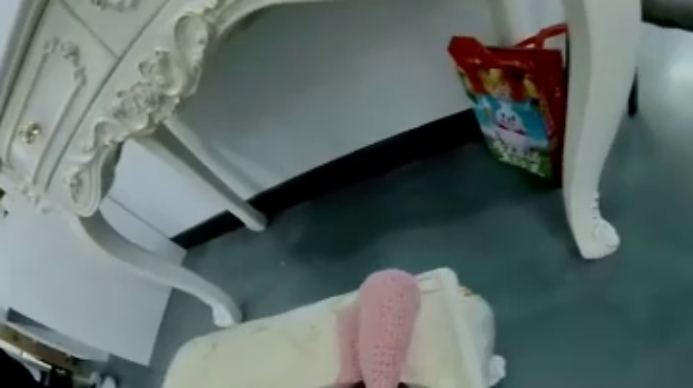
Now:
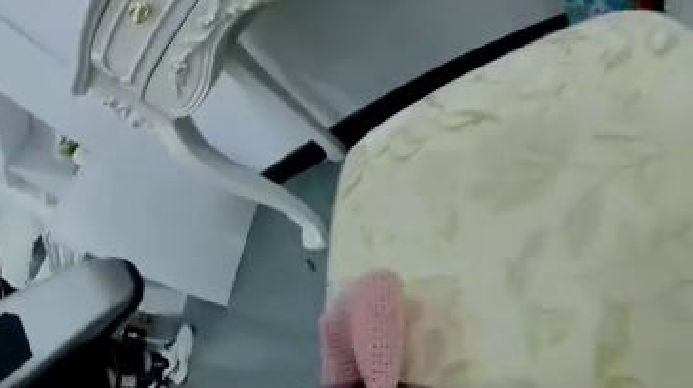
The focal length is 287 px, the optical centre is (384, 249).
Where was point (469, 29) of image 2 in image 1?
[383, 117]
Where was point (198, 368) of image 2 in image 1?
out of view
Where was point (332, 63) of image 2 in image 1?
[249, 140]
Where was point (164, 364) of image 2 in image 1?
out of view
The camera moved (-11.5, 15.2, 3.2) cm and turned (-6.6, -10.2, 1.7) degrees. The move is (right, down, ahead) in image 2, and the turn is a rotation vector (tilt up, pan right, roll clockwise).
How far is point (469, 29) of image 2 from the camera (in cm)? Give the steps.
Same point in image 1: (383, 117)
Lens distortion: too large to triangulate
Depth by eye: about 64.6 cm
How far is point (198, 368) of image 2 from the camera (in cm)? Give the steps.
Same point in image 1: out of view, so can't triangulate
Depth by eye: about 110.7 cm
